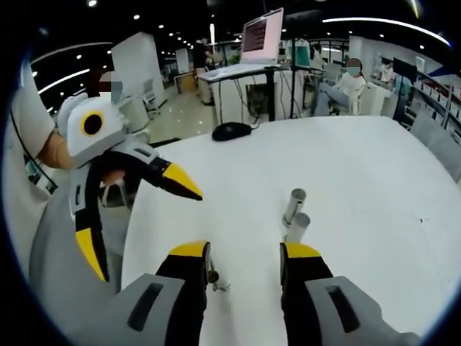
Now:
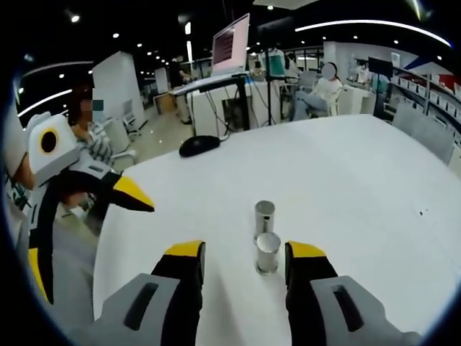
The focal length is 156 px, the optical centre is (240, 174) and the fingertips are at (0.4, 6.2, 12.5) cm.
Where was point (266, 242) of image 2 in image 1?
[299, 222]
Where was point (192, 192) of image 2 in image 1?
[227, 175]
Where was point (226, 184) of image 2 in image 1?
[258, 171]
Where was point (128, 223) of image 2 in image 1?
[158, 201]
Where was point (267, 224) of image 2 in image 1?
[298, 208]
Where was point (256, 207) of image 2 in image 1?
[292, 193]
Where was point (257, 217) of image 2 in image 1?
[291, 201]
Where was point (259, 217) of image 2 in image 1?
[293, 202]
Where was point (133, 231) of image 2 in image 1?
[166, 209]
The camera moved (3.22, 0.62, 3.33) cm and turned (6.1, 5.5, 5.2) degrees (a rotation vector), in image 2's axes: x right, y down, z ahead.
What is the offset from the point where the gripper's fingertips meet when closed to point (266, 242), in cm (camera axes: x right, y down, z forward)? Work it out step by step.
Match in image 1: (299, 222)
Lens distortion: too large to triangulate
Depth by eye ≈ 11.4 cm
Right of the camera ≈ 2.1 cm
Down from the camera ≈ 5.4 cm
Offset = (right, down, depth) - fingertips = (2.1, 5.4, 11.4) - (0.4, 6.2, 12.5) = (1.7, -0.8, -1.1) cm
Between the fingers? yes
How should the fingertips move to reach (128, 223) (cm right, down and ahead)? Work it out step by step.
Match in image 1: (158, 201)
Lens distortion: too large to triangulate
Depth by eye ≈ 21.7 cm
Right of the camera ≈ -20.1 cm
Down from the camera ≈ 8.8 cm
Offset = (right, down, depth) - fingertips = (-20.1, 8.8, 21.7) - (0.4, 6.2, 12.5) = (-20.5, 2.6, 9.2) cm
Between the fingers? no
